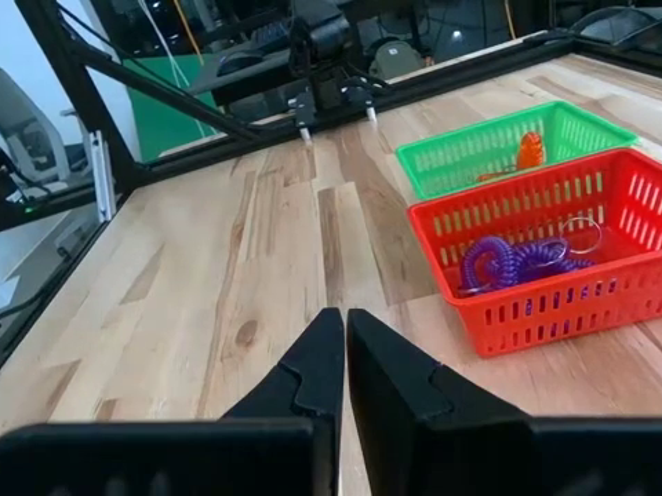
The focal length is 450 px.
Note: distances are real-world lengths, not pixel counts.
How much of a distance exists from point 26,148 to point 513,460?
3.025 meters

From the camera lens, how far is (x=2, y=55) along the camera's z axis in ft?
7.902

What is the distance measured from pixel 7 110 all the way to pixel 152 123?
0.777m

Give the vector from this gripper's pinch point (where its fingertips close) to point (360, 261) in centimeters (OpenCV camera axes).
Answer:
(2.2, -0.8, 28.4)

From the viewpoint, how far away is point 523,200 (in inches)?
12.99

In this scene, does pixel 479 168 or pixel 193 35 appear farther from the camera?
pixel 193 35

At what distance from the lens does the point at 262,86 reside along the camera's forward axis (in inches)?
40.17

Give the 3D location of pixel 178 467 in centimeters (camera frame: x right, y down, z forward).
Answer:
(-1.2, 1.7, 3.4)

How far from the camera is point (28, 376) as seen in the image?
376 mm

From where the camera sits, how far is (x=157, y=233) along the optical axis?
0.560m

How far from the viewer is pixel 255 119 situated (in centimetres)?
92.1

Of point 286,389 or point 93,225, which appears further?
point 93,225

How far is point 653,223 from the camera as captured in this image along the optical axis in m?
0.295

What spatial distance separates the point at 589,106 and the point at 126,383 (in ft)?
1.826

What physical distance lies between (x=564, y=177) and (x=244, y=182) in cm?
41.9

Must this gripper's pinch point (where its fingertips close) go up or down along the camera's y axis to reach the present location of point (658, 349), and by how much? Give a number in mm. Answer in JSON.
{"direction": "down", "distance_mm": 35}

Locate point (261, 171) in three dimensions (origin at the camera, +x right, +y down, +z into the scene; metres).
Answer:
(-0.102, -0.111, 0.644)

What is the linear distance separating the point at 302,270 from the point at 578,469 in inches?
14.53

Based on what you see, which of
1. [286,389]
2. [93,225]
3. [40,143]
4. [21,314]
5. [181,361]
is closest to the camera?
[286,389]

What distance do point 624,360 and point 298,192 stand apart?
38.1 cm

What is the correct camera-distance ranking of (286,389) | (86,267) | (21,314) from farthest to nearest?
(86,267) → (21,314) → (286,389)

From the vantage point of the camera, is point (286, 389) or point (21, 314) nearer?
point (286, 389)

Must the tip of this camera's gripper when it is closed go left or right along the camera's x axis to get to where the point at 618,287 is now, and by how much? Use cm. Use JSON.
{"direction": "right", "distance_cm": 14.6}

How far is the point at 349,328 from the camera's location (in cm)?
9.4

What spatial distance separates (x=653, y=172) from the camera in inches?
11.34

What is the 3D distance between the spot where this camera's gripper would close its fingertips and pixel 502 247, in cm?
21.5

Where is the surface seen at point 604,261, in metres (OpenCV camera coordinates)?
(0.185, 0.009, 0.313)
